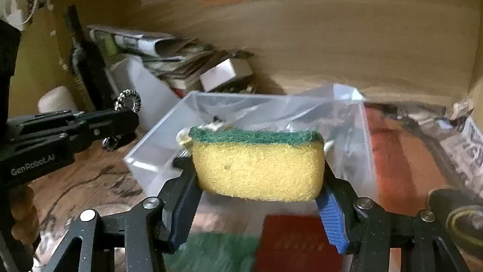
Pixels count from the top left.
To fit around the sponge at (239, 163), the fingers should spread 0.027 m.
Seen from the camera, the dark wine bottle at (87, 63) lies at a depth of 0.312 m.
